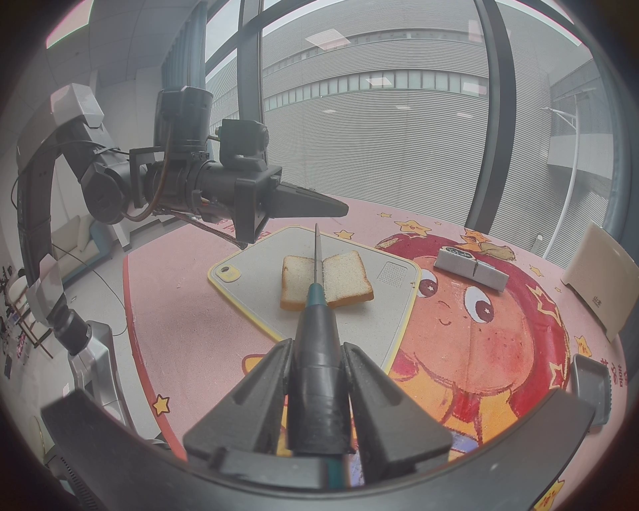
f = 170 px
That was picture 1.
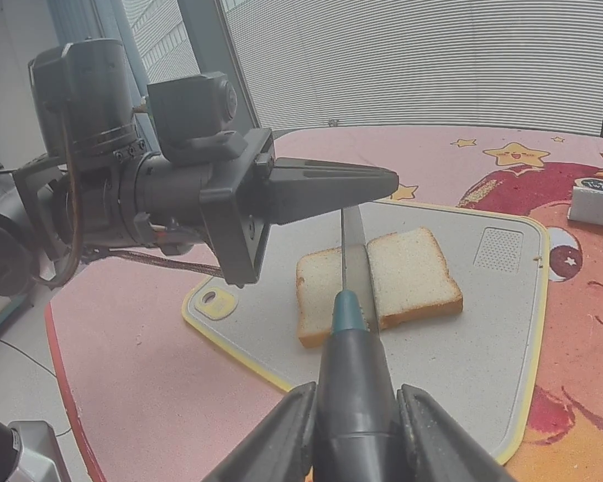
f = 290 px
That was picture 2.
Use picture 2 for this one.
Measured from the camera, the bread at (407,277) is seventeen centimetres away.
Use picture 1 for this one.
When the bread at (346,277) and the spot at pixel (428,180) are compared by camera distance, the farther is the spot at pixel (428,180).
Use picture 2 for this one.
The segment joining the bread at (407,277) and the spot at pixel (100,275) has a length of forty centimetres.
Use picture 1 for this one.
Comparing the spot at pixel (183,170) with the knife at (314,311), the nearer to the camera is the knife at (314,311).
